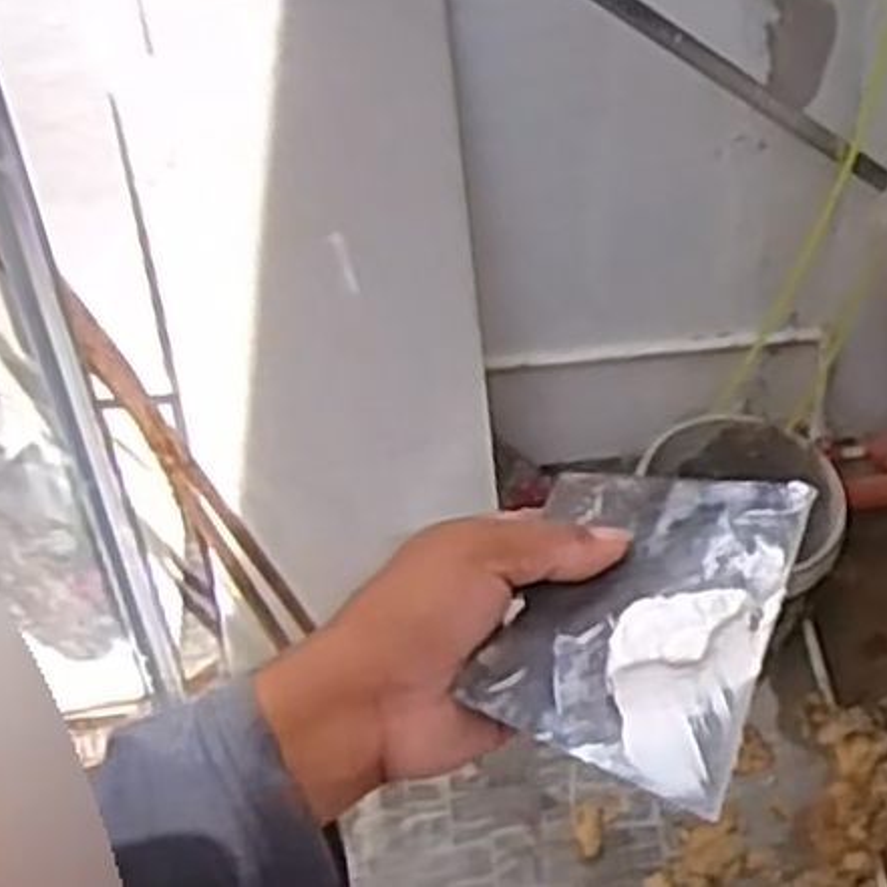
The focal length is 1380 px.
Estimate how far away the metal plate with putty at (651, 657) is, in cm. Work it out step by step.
Edge pixels: (799, 481), (698, 817)
True size ~ 12.7 cm
Size in pixels = sqrt((799 - 698)**2 + (817 - 481)**2) = 351 px
Distance = focal length * true size / size in pixels = 1380 * 12.7 / 351 = 49.9 cm
